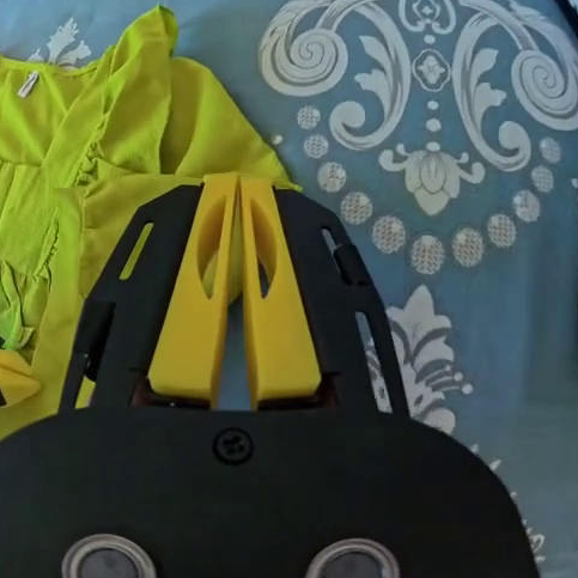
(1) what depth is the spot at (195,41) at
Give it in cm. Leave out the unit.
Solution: 21.4
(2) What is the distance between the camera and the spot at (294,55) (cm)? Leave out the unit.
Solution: 19.8
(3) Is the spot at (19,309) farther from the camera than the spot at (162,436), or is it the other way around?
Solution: spot at (19,309)
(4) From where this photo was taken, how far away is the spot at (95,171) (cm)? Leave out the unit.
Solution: 22.0
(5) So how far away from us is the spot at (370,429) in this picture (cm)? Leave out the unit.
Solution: 5.9
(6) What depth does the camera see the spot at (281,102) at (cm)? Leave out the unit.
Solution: 20.1
